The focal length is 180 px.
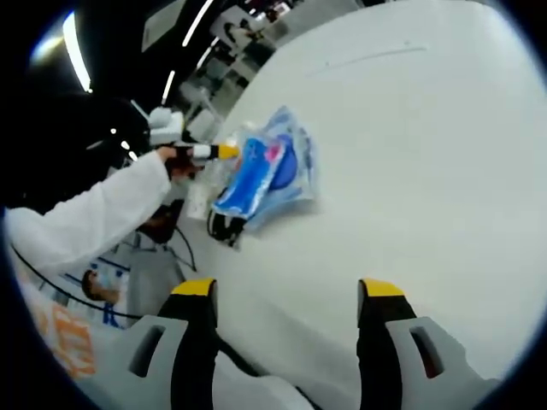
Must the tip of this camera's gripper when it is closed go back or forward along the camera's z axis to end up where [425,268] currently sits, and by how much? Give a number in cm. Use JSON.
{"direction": "back", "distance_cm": 2.5}

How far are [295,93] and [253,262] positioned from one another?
357 mm

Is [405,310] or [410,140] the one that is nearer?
[405,310]

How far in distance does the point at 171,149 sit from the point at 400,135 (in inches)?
13.60

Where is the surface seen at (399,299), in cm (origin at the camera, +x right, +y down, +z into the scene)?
(5.9, 5.1, 6.8)

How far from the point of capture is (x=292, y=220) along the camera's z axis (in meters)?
0.222

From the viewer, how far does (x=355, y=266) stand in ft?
0.483

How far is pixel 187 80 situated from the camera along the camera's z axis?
350.7 cm

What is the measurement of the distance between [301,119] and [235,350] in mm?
395

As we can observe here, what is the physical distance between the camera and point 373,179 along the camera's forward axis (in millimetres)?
168

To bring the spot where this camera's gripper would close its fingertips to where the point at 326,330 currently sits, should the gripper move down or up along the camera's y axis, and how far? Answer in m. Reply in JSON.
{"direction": "down", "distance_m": 0.068}

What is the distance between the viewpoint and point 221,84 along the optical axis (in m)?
3.864

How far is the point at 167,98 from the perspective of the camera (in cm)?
358.9

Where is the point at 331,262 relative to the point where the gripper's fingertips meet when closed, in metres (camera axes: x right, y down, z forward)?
(0.036, 0.006, 0.038)

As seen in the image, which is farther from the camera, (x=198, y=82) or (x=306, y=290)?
(x=198, y=82)

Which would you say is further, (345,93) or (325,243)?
(345,93)

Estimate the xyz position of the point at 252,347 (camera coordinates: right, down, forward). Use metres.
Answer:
(-0.040, 0.193, 0.177)

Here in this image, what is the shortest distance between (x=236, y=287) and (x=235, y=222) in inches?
4.00

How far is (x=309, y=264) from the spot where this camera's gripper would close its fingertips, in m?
0.057

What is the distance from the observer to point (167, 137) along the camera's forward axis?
266 mm

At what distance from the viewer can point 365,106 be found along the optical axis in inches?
8.19

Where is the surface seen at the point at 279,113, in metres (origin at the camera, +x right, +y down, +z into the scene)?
(-0.007, -0.162, 0.309)

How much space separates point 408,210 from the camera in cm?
13.1

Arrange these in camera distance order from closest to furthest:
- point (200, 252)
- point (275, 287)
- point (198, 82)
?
1. point (275, 287)
2. point (200, 252)
3. point (198, 82)

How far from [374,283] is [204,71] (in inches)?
205.28

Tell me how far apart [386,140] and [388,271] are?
0.136m

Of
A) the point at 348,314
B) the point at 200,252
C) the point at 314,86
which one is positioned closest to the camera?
the point at 348,314
